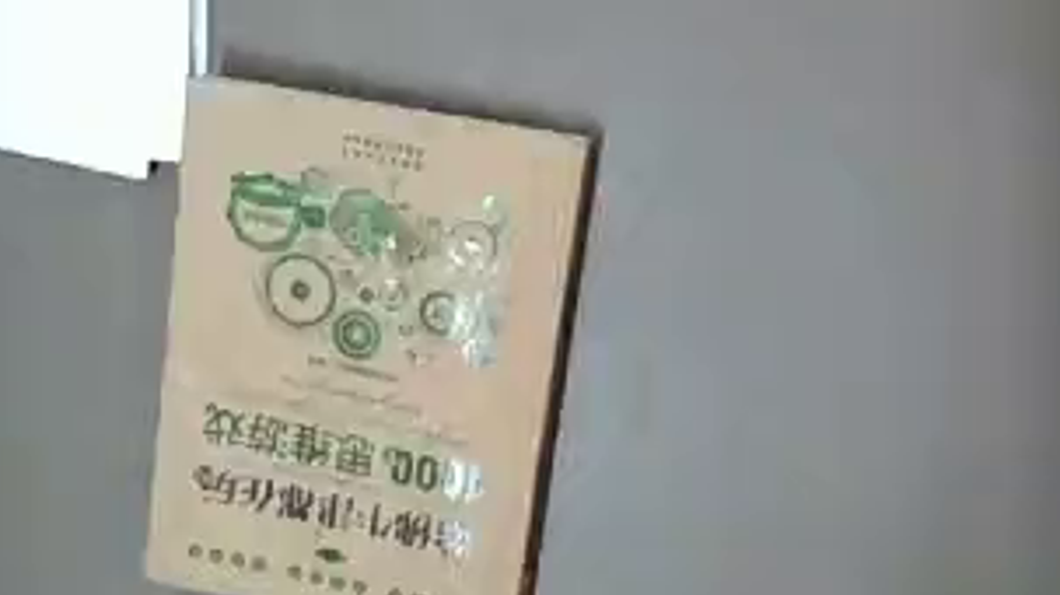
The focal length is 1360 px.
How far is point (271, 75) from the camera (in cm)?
57.9
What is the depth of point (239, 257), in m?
0.580
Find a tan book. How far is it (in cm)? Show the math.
Pixel: (372, 365)
Edge pixels: (170, 334), (561, 392)
Size in pixels = sqrt((561 - 170)^2 + (392 - 334)^2) = 395 px
Actual size: about 17.4 cm
Distance from the camera = focal length * actual size / size in pixels = 1360 * 17.4 / 395 = 59.9 cm
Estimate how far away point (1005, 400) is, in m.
0.574
